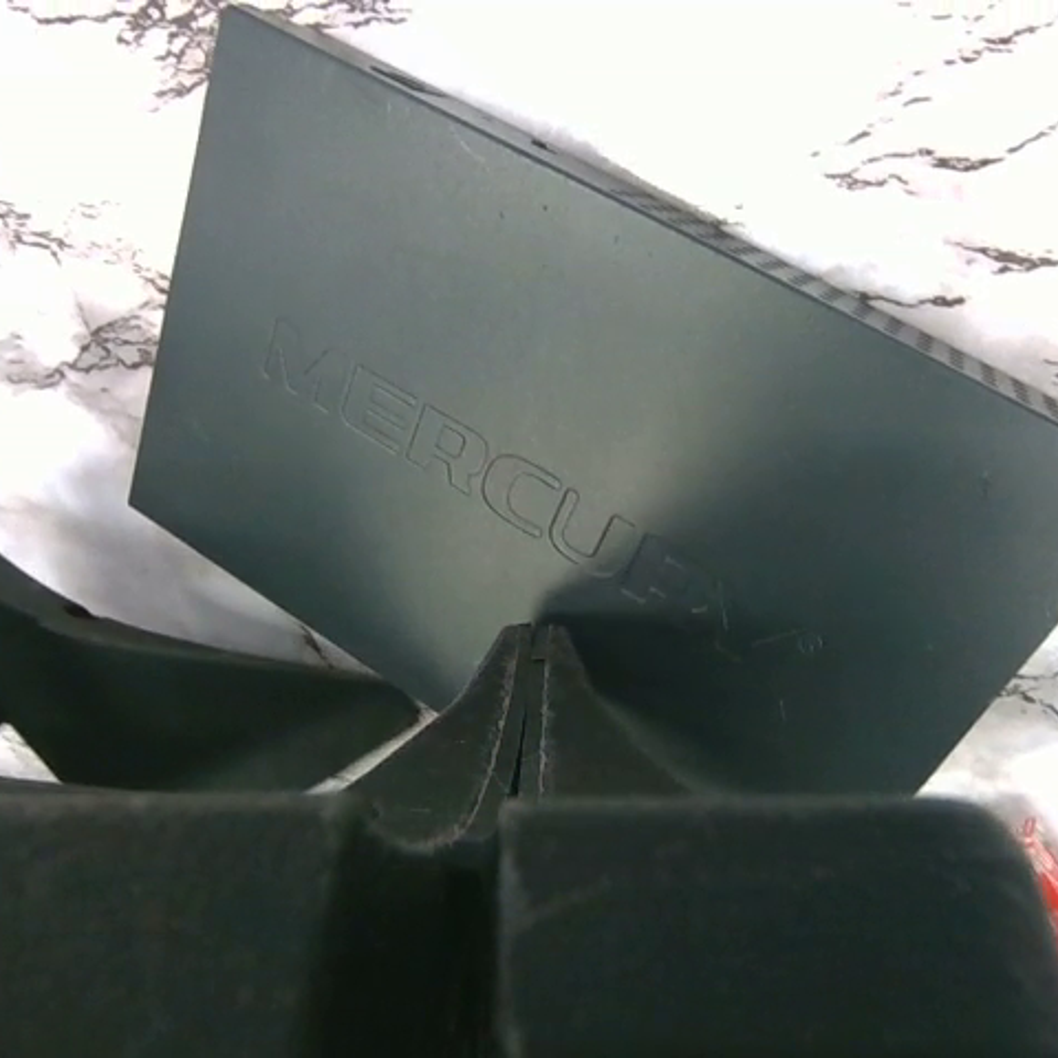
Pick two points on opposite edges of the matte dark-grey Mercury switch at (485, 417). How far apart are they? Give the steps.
Physical size ≈ 15.4 cm
Opposite edges: (180, 258), (1000, 687)
Size in pixels = √((1000 - 180)² + (687 - 258)²) = 925 px
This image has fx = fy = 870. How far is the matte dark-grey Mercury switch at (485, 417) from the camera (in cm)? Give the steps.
Depth = focal length × physical size / size in pixels = 870 × 15.4 / 925 = 14.5 cm
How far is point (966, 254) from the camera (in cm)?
13.1
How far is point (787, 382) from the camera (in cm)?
12.2
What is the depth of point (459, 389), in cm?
14.4
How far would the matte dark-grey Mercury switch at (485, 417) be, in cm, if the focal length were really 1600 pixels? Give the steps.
Depth = focal length × physical size / size in pixels = 1600 × 15.4 / 925 = 26.6 cm
